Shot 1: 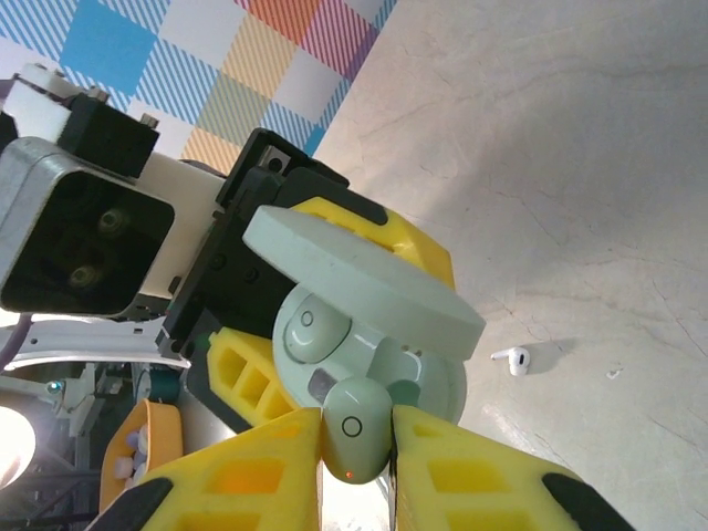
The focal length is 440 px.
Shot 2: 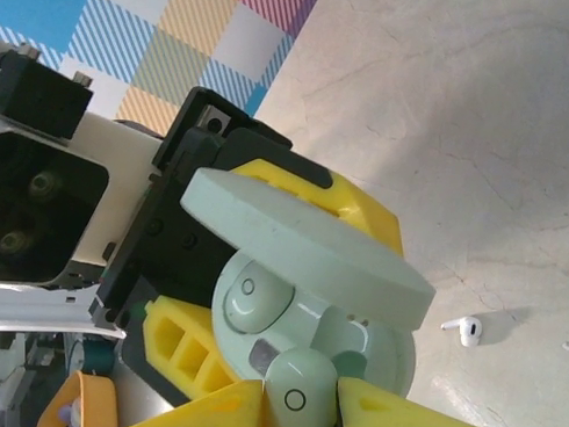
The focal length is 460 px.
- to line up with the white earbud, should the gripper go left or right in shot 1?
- Right
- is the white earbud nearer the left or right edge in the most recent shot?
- Right
